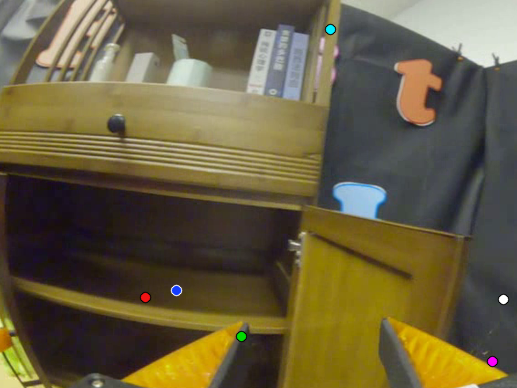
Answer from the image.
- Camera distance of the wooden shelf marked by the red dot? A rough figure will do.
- About 18 inches.
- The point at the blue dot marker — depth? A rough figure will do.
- About 21 inches.
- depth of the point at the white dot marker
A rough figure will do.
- About 24 inches.
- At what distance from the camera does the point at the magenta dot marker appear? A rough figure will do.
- About 22 inches.
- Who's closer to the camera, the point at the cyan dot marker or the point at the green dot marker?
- The point at the green dot marker.
